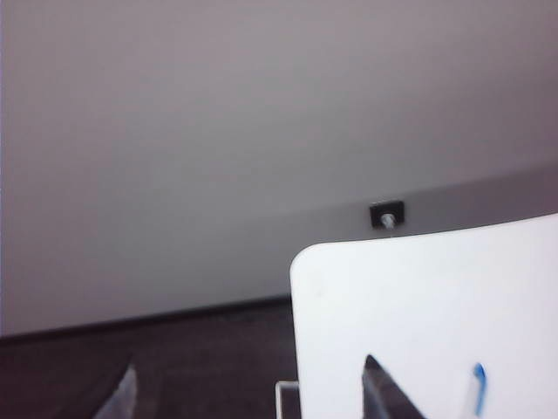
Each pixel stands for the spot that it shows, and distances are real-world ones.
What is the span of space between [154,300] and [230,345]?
0.970 ft

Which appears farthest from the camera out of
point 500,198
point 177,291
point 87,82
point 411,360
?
point 177,291

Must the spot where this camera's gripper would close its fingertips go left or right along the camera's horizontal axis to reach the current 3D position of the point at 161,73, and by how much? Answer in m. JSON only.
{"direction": "left", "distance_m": 0.238}

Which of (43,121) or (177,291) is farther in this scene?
(177,291)

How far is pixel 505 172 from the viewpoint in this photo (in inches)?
38.25

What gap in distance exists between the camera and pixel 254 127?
878 mm

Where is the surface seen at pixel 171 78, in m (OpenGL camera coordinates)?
(-0.230, 0.265, -0.795)

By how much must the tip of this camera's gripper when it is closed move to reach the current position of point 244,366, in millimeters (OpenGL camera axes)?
(-126, -466, -1191)

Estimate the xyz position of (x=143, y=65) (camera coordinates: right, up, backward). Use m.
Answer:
(-0.279, 0.282, -0.776)

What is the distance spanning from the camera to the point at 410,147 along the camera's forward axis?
0.922 meters

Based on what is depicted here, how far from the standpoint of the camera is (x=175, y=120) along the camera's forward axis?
2.819ft

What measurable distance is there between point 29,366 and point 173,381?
0.604 m

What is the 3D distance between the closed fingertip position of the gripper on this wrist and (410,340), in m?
0.433

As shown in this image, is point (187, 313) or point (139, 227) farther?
point (187, 313)

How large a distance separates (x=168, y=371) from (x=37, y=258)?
0.546m

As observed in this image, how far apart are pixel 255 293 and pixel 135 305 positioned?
410 millimetres

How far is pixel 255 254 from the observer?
117.3cm

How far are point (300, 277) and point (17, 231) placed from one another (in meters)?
0.874

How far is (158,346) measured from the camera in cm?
140.9

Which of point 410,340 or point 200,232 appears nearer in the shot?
point 410,340

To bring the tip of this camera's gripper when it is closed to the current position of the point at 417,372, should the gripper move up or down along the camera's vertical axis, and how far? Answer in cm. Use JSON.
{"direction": "down", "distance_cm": 14.6}

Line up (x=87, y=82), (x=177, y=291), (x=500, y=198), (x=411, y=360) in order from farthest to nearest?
(x=177, y=291) > (x=500, y=198) > (x=87, y=82) > (x=411, y=360)

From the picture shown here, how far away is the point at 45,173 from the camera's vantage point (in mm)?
929

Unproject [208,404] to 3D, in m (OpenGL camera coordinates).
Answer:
(-0.239, -0.598, -1.226)

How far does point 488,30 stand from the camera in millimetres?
747

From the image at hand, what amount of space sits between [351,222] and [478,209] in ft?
1.090

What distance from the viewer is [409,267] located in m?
0.554
